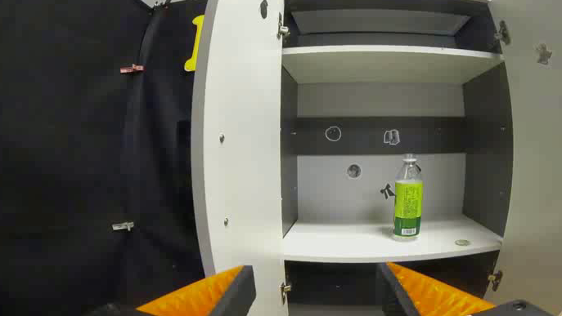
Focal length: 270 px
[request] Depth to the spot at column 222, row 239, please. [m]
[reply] Around 0.263 metres
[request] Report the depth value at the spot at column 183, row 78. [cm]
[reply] Around 98.2 centimetres
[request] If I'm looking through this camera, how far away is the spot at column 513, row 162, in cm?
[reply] Around 36.6 centimetres
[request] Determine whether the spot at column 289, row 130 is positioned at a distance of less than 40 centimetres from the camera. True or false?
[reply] False
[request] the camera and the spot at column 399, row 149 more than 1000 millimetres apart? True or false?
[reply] False
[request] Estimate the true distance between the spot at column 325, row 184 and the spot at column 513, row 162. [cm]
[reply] Around 50.7 centimetres
